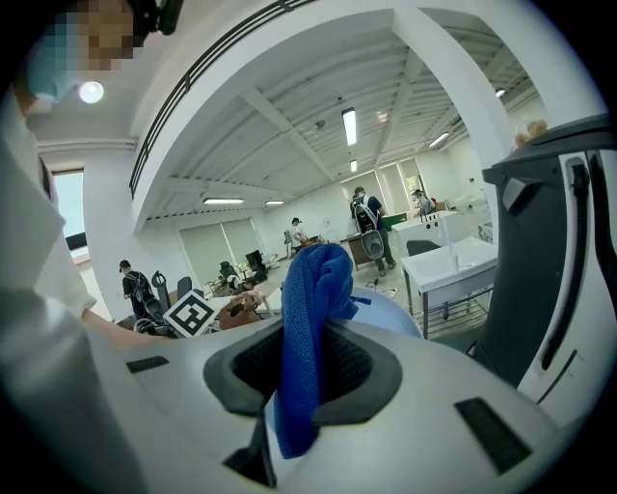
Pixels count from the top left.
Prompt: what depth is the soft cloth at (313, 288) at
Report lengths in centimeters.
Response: The camera is 10.2 centimeters from the soft cloth at (313, 288).

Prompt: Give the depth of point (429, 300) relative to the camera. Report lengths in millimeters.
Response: 688 millimeters or so.

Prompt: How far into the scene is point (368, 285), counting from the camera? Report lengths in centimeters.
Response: 228.7 centimeters from the camera.

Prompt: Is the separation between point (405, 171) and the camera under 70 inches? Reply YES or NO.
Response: NO.

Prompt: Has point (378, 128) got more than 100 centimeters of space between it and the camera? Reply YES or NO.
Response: YES.

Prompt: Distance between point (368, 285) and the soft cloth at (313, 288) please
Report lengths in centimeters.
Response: approx 250.6 centimeters

